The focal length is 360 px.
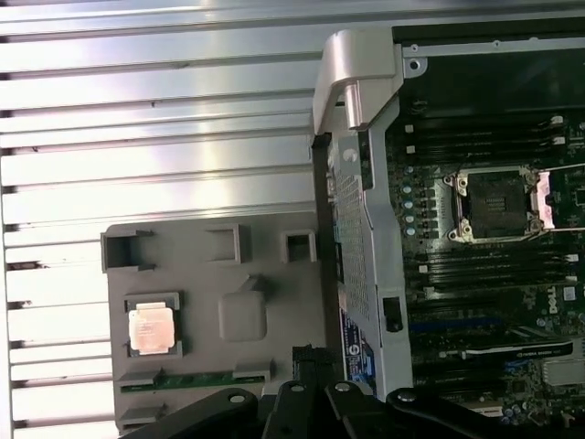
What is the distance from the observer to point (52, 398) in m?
0.363

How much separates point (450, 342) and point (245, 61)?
33.7 cm

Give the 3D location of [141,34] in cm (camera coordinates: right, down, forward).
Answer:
(-16.0, -20.1, 37.9)

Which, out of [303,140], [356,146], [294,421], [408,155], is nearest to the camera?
[294,421]

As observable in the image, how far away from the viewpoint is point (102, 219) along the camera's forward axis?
373 mm

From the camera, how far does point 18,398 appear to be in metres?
0.363

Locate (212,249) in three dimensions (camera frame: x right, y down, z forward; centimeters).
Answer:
(-8.1, 2.5, 36.5)

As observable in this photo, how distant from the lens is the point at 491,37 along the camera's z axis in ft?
0.704

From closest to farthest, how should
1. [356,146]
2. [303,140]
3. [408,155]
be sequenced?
[356,146] → [408,155] → [303,140]

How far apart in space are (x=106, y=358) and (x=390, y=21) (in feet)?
1.510

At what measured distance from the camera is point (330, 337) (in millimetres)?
360

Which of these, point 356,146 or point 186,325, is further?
point 186,325

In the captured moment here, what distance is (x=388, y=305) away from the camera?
20.7 cm

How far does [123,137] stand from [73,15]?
14.2 cm

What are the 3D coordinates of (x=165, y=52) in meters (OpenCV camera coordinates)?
(-0.134, -0.181, 0.379)

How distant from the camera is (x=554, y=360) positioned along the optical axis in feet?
1.162

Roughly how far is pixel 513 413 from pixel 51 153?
0.538m

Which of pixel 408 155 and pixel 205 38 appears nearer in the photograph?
pixel 408 155

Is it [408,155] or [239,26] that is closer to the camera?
[408,155]

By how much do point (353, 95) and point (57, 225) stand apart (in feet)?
1.080

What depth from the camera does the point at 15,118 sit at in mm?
374

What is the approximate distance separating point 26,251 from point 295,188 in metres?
0.285

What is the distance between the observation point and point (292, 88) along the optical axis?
1.247 ft
